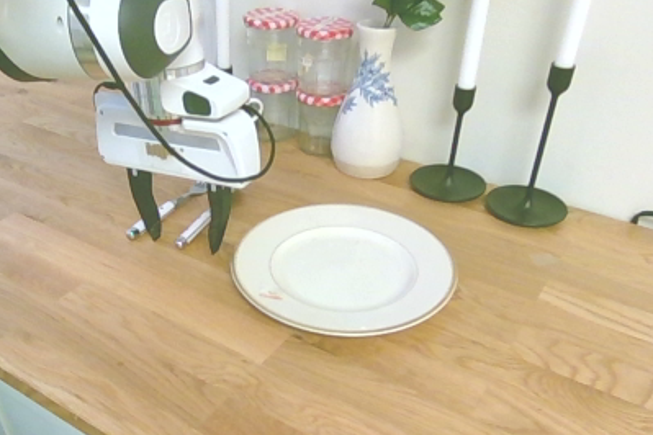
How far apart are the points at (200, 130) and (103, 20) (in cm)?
16.4
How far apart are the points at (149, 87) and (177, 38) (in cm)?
8.3
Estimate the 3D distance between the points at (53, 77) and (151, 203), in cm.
21.5
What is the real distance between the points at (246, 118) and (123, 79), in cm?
14.7
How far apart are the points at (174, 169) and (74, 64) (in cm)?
18.0
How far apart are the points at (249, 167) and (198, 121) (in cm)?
7.0
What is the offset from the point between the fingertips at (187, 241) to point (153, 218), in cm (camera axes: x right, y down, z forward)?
-4.1, -2.7, -0.7
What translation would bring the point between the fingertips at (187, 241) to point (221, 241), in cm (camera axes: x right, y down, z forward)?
4.4, 0.2, -2.5
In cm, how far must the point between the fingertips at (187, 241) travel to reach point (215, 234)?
5.7
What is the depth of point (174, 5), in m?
0.555
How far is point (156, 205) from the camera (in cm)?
78.0
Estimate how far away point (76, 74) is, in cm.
56.6
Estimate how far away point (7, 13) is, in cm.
53.8
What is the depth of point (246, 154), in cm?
66.7
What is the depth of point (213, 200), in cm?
71.9
